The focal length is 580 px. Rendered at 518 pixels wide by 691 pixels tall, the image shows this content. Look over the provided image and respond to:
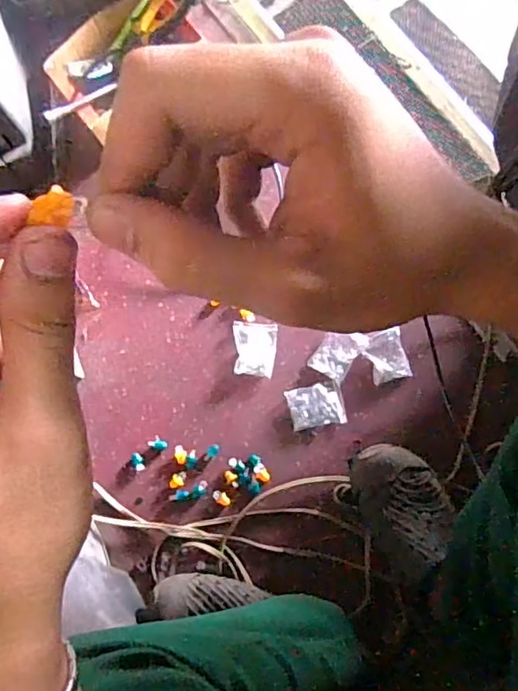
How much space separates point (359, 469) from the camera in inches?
28.96

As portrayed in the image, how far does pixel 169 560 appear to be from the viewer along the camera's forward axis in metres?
0.758

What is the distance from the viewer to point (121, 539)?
76.8cm

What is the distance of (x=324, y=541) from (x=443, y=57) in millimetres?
1321

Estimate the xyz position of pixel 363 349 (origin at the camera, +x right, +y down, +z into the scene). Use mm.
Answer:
(142, 7, 779)

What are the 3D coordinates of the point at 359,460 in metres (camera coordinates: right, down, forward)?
(0.132, 0.152, 0.738)

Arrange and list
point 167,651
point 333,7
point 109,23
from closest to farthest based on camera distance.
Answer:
1. point 167,651
2. point 109,23
3. point 333,7

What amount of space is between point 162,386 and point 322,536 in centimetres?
30.2

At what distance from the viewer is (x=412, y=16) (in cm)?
154.4

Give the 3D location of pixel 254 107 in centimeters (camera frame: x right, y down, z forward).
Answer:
(-0.1, -6.3, 16.5)

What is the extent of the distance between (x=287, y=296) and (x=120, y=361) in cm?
68.2

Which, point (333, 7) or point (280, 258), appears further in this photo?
point (333, 7)

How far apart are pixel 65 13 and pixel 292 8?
1.855ft

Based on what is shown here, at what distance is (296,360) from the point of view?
793 mm

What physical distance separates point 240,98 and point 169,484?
0.679 meters

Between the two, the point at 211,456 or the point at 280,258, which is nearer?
the point at 280,258

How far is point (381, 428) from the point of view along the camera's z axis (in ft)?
2.433

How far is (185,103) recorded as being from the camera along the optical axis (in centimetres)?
16.6

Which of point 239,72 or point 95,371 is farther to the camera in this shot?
point 95,371

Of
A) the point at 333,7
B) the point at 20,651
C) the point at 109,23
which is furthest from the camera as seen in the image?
the point at 333,7

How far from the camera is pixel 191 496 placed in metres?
0.775

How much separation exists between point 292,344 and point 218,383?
11.6cm

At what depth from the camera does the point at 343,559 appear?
0.716 metres
